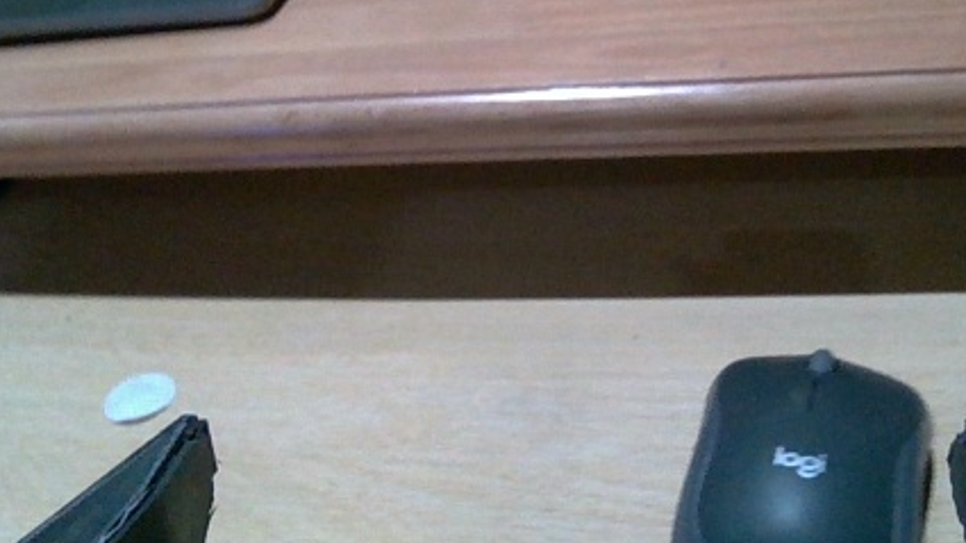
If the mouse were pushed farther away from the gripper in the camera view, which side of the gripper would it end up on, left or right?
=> right
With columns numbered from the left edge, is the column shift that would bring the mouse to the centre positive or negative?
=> negative
